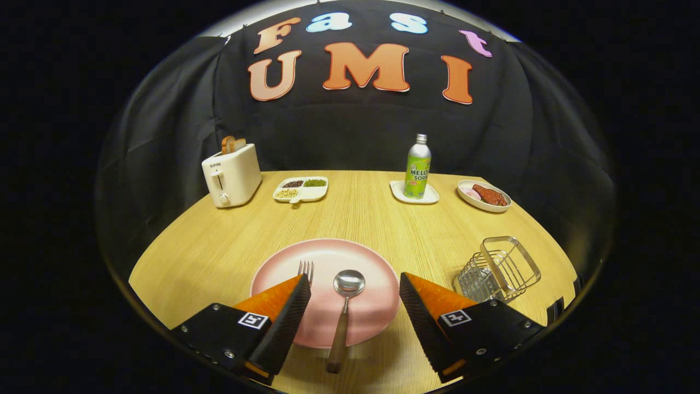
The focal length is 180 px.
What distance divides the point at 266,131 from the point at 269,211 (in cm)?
56.9

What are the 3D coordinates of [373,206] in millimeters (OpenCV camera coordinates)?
(53, 6, 474)

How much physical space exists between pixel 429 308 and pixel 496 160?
100.3 cm

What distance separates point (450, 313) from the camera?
6.6cm

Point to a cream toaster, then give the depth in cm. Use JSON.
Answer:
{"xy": [232, 175], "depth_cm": 40.5}

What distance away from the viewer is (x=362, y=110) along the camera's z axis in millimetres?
660

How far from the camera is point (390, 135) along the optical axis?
71.7cm

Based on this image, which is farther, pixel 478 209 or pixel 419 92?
pixel 419 92

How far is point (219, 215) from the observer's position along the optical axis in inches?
16.38

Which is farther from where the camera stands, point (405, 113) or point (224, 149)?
point (405, 113)

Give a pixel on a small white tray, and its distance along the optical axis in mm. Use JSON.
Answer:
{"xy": [429, 196], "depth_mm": 511}

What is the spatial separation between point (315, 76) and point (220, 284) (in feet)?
2.850

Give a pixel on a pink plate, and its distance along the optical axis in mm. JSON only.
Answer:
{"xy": [328, 257], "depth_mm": 299}

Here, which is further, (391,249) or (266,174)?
(266,174)

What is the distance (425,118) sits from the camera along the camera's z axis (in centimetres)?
65.0

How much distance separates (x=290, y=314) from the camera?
86 millimetres

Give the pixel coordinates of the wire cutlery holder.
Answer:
(497, 269)

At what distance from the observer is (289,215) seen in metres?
0.432

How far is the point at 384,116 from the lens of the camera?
667mm

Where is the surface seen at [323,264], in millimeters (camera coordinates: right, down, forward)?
(-52, 116, 285)

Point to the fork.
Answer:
(305,270)

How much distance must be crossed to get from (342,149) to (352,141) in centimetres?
6.3

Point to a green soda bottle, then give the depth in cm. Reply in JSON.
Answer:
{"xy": [418, 167], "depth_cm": 44.5}
